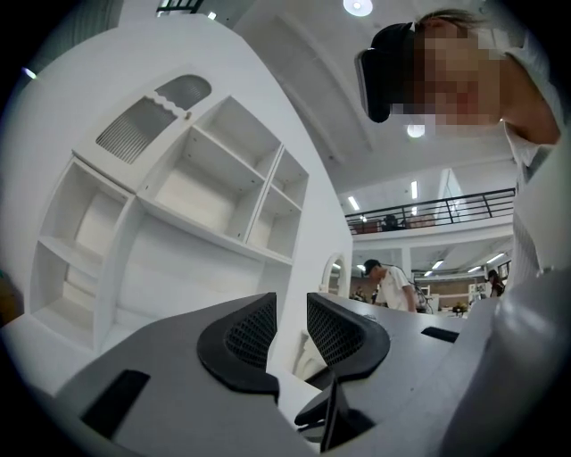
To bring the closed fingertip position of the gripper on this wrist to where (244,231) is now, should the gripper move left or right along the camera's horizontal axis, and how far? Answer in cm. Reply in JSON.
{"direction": "left", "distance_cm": 18.5}

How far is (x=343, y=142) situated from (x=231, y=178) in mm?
5365

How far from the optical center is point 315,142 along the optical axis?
471.9cm

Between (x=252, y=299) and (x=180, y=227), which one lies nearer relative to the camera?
(x=252, y=299)

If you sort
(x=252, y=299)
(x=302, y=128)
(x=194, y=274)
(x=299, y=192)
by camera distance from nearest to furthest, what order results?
1. (x=252, y=299)
2. (x=194, y=274)
3. (x=299, y=192)
4. (x=302, y=128)

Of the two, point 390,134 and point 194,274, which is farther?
point 390,134

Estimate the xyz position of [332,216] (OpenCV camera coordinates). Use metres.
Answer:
(0.574, -0.150, 1.737)

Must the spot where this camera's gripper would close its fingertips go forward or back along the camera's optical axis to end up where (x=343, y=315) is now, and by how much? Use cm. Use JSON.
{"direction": "back", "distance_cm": 4.0}

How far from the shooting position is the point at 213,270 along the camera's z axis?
0.615 metres

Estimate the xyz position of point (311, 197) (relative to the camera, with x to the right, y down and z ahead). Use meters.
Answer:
(0.242, -0.319, 1.400)

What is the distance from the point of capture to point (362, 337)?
0.166ft

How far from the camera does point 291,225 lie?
805mm

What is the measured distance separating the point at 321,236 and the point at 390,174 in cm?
469.7

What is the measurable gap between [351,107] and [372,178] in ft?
8.497

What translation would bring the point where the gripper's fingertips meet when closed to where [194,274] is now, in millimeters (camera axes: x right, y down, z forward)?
(-452, 168, 436)

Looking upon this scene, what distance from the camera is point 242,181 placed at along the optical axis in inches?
25.63

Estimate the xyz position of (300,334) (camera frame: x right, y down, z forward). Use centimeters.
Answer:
(9.9, 93.9, 100.7)

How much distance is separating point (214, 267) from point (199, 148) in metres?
0.566

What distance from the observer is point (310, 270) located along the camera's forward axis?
1.228 metres

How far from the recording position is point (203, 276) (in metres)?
0.575

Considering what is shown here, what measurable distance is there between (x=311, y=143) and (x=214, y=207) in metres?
1.567

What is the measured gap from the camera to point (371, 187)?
467.1 cm

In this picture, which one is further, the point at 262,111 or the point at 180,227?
the point at 262,111

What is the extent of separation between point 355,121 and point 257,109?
4500 millimetres

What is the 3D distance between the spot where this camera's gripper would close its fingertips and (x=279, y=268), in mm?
652

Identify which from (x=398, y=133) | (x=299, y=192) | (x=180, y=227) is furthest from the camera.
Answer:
(x=398, y=133)

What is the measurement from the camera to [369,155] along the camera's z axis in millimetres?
4501
